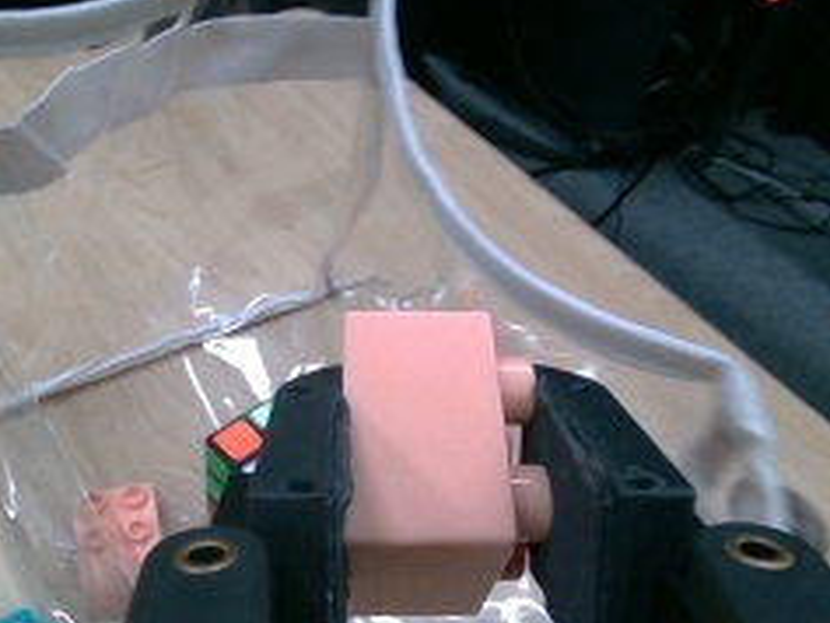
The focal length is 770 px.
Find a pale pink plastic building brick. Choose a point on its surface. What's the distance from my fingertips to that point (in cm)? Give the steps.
Where the fingertips would meet: pixel (430, 419), depth ~ 11.2 cm
Pale pink plastic building brick: pixel (450, 505), depth ~ 8.8 cm
Forward = object depth - fingertip depth = 8.8 - 11.2 = -2.4 cm
Right of the fingertips ~ 0.0 cm
Down from the fingertips ~ 0.8 cm
Straight-line distance = sqrt(forward**2 + right**2 + down**2) = sqrt((-2.4)**2 + 0.0**2 + 0.8**2) = 2.5 cm
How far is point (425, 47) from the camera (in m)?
1.78
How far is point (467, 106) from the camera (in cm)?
177.4
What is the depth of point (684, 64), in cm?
168.4
